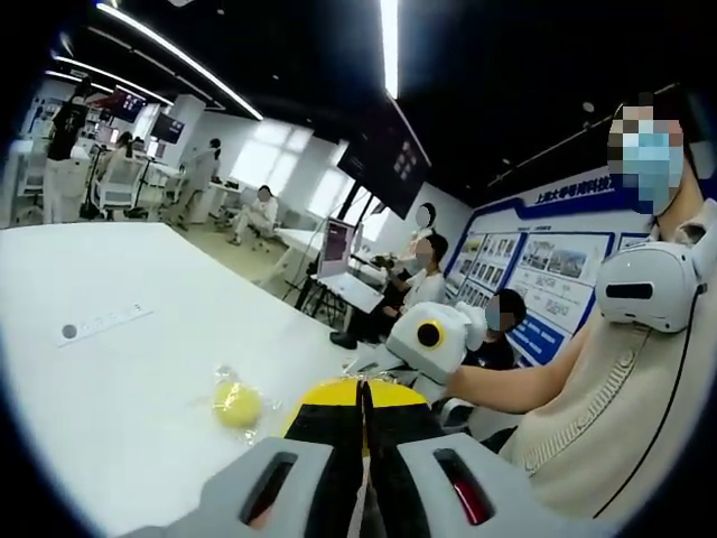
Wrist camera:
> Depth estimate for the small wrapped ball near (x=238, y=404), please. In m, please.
about 0.298 m
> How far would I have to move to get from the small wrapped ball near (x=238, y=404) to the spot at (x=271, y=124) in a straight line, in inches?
about 229.1 in
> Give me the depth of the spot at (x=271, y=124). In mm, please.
about 4472 mm
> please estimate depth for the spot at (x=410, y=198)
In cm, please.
about 116.2 cm
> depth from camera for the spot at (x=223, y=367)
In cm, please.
about 39.4 cm
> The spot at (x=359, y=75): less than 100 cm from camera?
no
